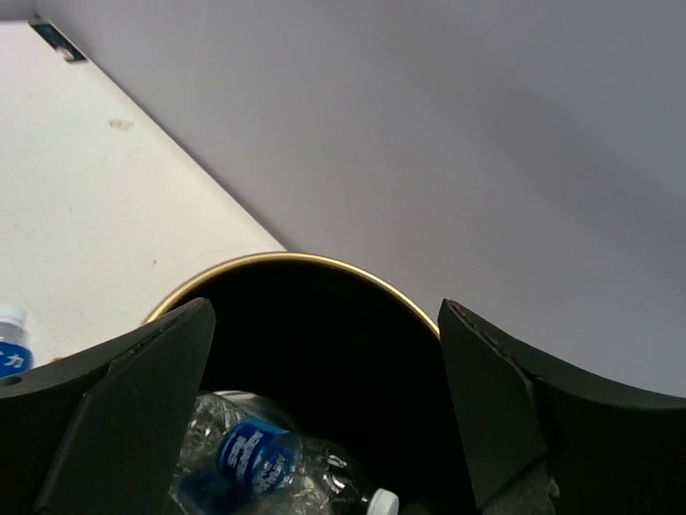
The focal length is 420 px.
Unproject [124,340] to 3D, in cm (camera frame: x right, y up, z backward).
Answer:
(-5.4, -1.9, -10.4)

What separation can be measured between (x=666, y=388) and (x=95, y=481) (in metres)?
0.524

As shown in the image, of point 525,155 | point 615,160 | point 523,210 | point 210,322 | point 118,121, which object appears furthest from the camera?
point 118,121

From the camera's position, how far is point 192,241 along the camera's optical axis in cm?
57.3

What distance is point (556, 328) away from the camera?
46.5 cm

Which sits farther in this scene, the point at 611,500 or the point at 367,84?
the point at 367,84

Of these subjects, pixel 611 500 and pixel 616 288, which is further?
pixel 616 288

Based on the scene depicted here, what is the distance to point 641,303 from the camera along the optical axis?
1.323 ft

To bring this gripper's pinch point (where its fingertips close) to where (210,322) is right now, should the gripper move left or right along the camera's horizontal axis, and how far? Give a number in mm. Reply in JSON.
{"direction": "left", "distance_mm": 41}

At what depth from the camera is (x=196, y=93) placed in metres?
0.611

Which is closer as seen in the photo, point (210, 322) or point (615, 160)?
point (210, 322)

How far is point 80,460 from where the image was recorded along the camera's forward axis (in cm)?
7.6

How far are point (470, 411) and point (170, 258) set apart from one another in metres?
0.504

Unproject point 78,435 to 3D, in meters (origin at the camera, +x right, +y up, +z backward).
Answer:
(-0.048, -0.031, -0.075)

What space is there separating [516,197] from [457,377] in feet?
1.123

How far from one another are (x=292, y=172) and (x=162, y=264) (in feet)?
0.685

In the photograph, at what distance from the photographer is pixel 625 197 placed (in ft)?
1.218

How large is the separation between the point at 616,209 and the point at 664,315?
116mm

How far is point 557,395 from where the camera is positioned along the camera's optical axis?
0.071m

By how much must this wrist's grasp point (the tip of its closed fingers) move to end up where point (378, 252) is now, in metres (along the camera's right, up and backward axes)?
(0.053, 0.031, -0.406)

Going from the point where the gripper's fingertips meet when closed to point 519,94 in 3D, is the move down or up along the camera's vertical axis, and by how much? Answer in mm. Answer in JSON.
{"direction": "up", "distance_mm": 171}

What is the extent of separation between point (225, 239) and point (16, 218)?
0.245m

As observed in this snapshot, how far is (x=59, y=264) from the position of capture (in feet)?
1.576

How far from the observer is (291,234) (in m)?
0.632

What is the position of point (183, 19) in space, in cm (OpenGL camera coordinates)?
(-21.6, 33.0, -56.2)

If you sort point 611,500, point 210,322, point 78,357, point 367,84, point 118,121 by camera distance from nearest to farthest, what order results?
point 611,500 < point 78,357 < point 210,322 < point 367,84 < point 118,121

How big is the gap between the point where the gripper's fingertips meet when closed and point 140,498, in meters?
0.077
